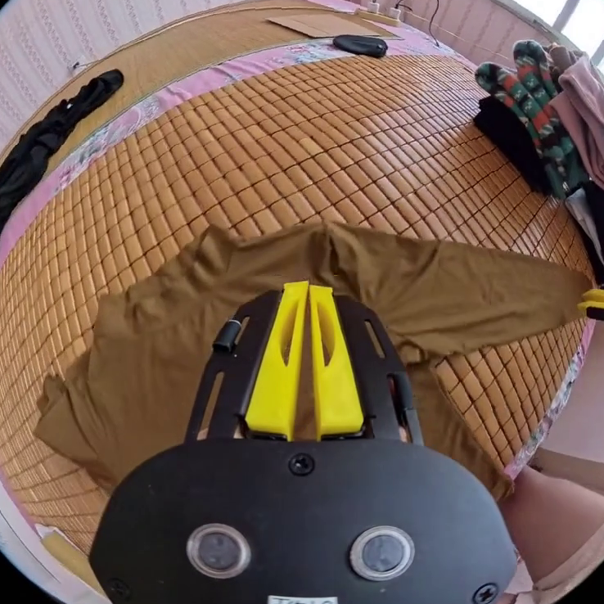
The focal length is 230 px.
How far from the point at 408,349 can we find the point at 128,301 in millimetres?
396

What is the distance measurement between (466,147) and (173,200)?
611 millimetres

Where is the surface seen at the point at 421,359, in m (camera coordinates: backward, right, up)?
(-0.282, 0.160, -0.080)

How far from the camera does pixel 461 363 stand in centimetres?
28.2

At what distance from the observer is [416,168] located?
0.344 metres

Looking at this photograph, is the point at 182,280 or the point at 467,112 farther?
the point at 467,112

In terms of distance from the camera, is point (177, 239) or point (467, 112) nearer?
point (177, 239)

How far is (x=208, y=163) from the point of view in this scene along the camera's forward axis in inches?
12.85

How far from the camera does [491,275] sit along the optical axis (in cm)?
30.8

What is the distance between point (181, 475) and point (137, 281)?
326mm

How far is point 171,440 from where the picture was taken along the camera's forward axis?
0.248 meters

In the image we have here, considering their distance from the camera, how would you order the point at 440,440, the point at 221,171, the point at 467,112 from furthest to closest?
the point at 467,112 > the point at 221,171 > the point at 440,440

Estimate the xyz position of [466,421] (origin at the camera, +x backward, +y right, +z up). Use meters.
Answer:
(-0.264, 0.241, -0.182)

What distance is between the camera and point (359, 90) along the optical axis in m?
0.384

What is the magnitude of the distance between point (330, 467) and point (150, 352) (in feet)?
1.001

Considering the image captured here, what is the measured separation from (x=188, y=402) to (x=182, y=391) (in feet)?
0.050

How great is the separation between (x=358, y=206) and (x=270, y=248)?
149mm

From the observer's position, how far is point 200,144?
1.101ft

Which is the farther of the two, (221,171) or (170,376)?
(221,171)

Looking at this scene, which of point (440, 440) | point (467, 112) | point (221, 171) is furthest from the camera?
point (467, 112)

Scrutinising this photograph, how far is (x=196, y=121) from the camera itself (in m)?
0.349

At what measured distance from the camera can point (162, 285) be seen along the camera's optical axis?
0.937 feet

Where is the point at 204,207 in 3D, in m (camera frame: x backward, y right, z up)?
(-0.310, -0.147, 0.138)
